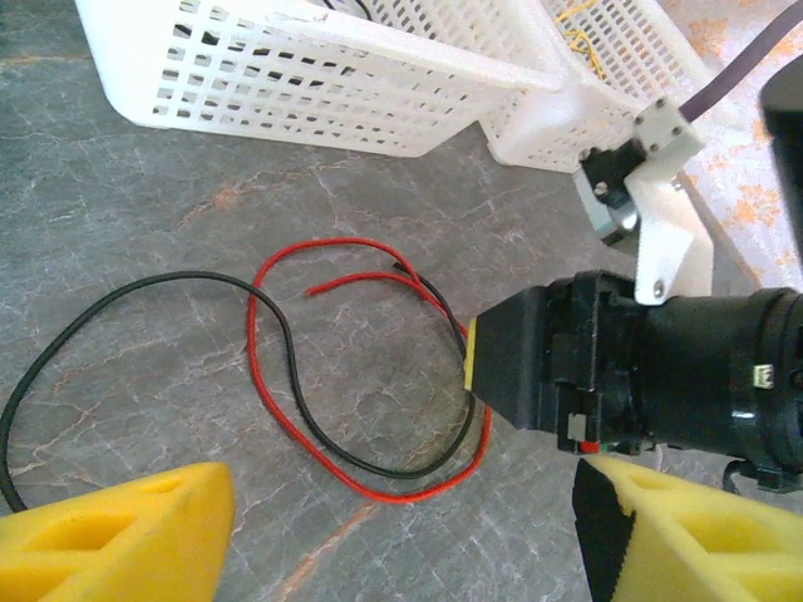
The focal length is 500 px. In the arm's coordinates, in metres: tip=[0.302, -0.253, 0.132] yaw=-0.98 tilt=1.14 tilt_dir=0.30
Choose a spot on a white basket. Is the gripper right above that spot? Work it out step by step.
White basket: pixel (277, 69)
Going straight down, the gripper lands at: (235, 559)
Offset right in the image ≈ -0.034 m (as if seen from straight overhead; perspective puts the point's pixel right of the landing spot)
Offset up in the image ≈ 0.182 m
Image right, in the arm's axes = (cos(yaw), sin(yaw)) = (cos(-0.98), sin(-0.98)) = (0.557, -0.830)
Image up, in the arm's axes = (-sin(yaw), cos(yaw)) = (0.830, 0.557)
Move = offset right × image right + offset up × image up = -0.034 × (0.557, -0.830) + 0.182 × (0.830, 0.557) = (0.132, 0.130) m
Goal = tip + move = (0.302, -0.253) + (0.132, 0.130) = (0.434, -0.123) m
Distance to move = √(0.132² + 0.130²) = 0.185 m
Lined up (within 0.02 m)? 0.185 ≥ 0.02, so no
